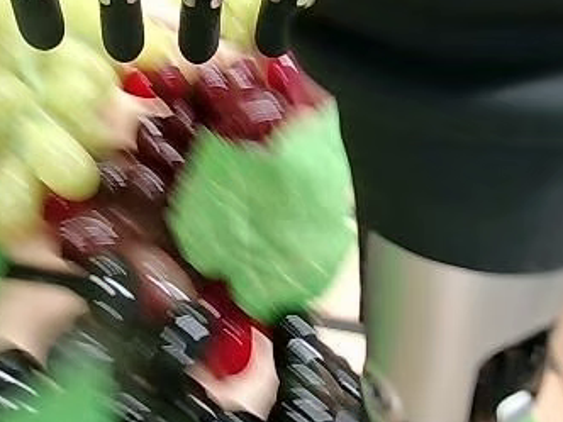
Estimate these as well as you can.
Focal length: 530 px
camera distance: pixel (228, 333) less than pixel (446, 34)? Answer in JSON. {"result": false}
Give the 3D distance separating pixel (321, 187) and pixel (541, 2). (in cm) Answer in JSON. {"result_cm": 14.7}
From where this photo was taken, how far away is pixel (341, 378), in cm? Answer in JSON. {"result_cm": 16.8}
Checking: how far is pixel (404, 388) from my camera right now, in cm? Answer in JSON. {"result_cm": 8.8}
depth of pixel (321, 187) relative to pixel (397, 141), how much more
(in cm) Answer in JSON. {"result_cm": 13.2}
